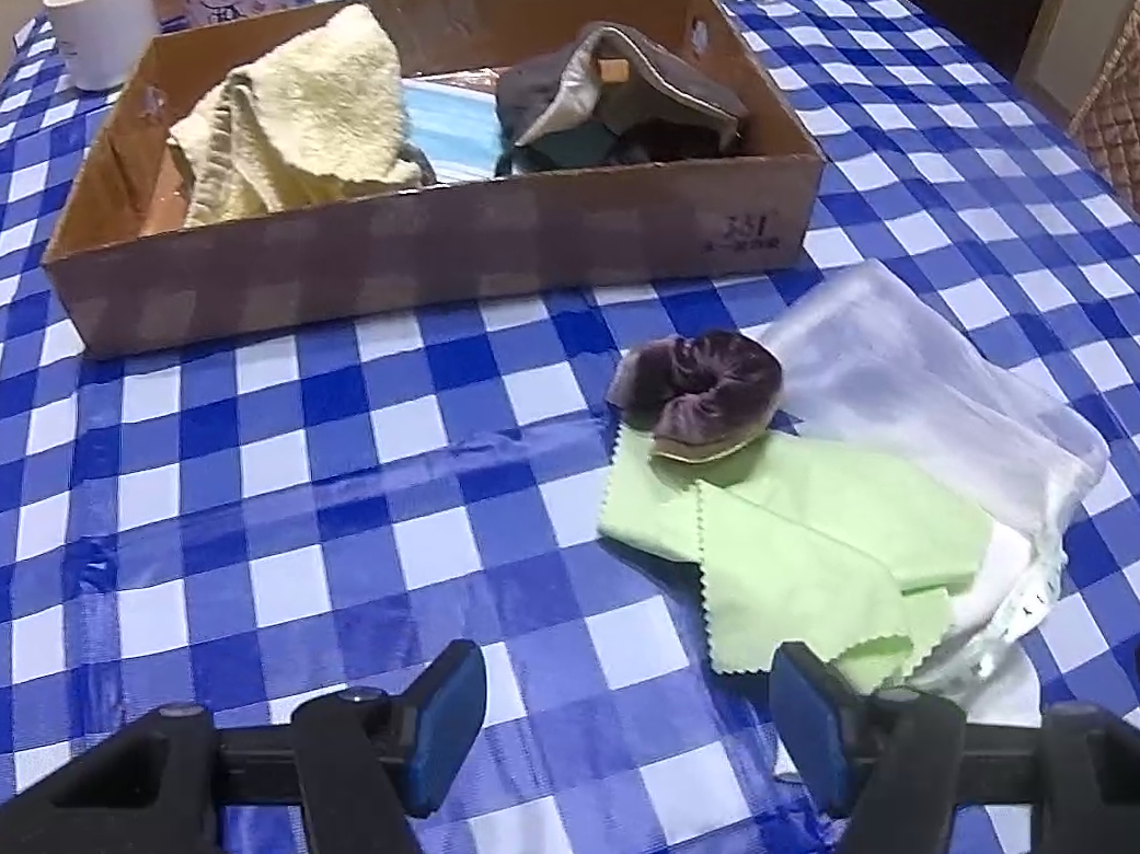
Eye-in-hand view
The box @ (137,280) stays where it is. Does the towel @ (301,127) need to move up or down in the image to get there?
Down.
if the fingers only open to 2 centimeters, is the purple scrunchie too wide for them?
Yes.
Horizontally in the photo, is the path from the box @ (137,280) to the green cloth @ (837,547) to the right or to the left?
Right.
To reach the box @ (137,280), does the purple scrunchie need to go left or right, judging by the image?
Left.
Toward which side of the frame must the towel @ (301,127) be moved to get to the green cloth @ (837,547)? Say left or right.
Right.
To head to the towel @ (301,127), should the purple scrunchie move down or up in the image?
Up.
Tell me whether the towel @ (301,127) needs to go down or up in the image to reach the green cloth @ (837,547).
Down.
